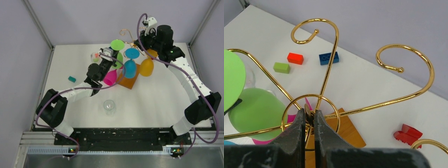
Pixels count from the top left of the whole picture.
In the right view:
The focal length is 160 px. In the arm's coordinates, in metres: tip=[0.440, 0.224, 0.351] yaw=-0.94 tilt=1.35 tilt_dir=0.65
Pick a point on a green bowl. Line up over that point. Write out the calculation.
Green bowl: pixel (256, 111)
Spot straight below the gripper: (321, 155)
Error right in the picture ≈ -0.079 m
Error up in the picture ≈ 0.026 m
Picture right, in the arm's axes = (cos(yaw), sin(yaw)) = (cos(-0.94), sin(-0.94)) = (0.590, -0.808)
Picture up, in the arm's axes = (-sin(yaw), cos(yaw)) = (0.808, 0.590)
Move = error right × picture right + error up × picture up = -0.079 × (0.590, -0.808) + 0.026 × (0.808, 0.590) = (-0.026, 0.079) m
New position = tip + move = (0.440, 0.224) + (-0.026, 0.079) = (0.414, 0.303) m
Distance to move = √((-0.026)² + 0.079²) = 0.083 m
Lined up to begin with (within 0.02 m)? 0.083 ≥ 0.02, so no
